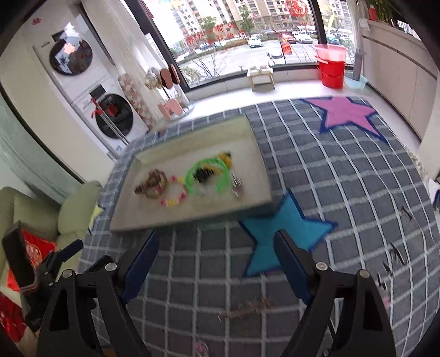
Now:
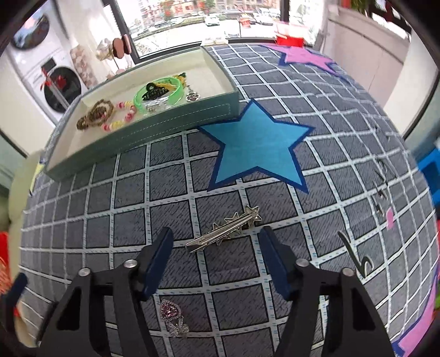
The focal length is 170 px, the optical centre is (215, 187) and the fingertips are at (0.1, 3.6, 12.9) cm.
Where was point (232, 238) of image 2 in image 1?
[250, 314]
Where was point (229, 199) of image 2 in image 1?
[253, 288]
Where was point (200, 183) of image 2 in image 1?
[236, 272]
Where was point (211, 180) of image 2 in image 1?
[243, 271]
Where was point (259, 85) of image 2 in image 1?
[297, 170]
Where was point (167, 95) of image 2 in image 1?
[215, 179]
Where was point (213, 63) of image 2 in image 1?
[256, 145]
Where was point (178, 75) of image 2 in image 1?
[224, 155]
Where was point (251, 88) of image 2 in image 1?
[289, 176]
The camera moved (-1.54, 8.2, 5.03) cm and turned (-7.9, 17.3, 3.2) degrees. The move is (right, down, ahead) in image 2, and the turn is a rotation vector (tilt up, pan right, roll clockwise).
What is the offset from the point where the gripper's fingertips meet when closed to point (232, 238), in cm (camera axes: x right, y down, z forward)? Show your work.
Same point in image 1: (250, 314)
Lens distortion: too large to triangulate
Estimated depth ~ 12.5 cm
Right of the camera ~ 1.3 cm
Down from the camera ~ 3.9 cm
From the fingertips = (right, down, depth) - fingertips = (1.3, 3.9, 12.5) - (0.1, 3.6, 12.9) = (1.2, 0.3, -0.4) cm
Would closing now pinch that exact spot? yes
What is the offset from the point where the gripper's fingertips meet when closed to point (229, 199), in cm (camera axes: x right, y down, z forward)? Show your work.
Same point in image 1: (253, 288)
Lens distortion: too large to triangulate
Estimated depth ~ 13.9 cm
Right of the camera = (x - centre x) * depth / focal length = (229 - 215) * 13.9 / 170 = 1.1 cm
Down from the camera = (y - centre y) * depth / focal length = (199 - 187) * 13.9 / 170 = 1.0 cm
From the fingertips = (right, down, depth) - fingertips = (1.1, 1.0, 13.9) - (0.1, 3.6, 12.9) = (1.0, -2.6, 1.0) cm
Would closing now pinch that exact spot? no
